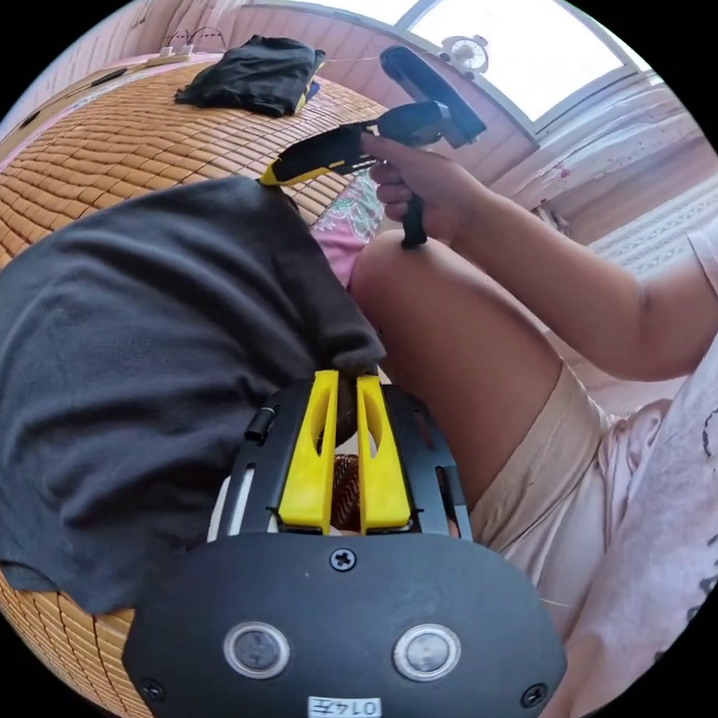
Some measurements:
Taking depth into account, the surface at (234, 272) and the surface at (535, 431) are 0.25 m apart.
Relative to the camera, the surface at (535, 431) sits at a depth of 0.16 m.
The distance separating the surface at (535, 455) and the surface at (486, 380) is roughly 0.08 m.
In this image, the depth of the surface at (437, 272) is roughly 0.20 m.
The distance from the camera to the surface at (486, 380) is 0.18 m.
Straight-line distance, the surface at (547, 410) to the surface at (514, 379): 0.04 m.
